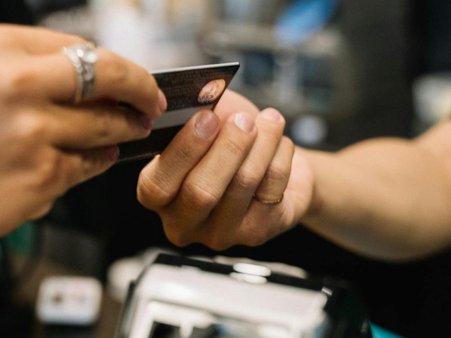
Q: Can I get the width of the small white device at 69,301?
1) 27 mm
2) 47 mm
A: 2
